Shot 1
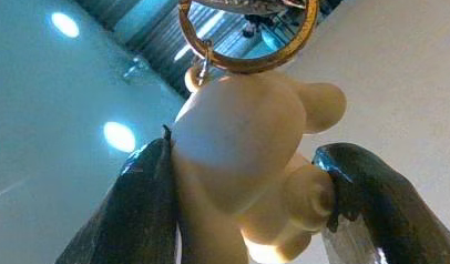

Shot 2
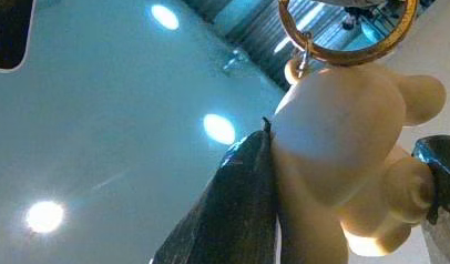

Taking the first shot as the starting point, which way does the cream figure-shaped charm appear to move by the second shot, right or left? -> right
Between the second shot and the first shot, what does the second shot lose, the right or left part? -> right
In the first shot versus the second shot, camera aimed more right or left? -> right
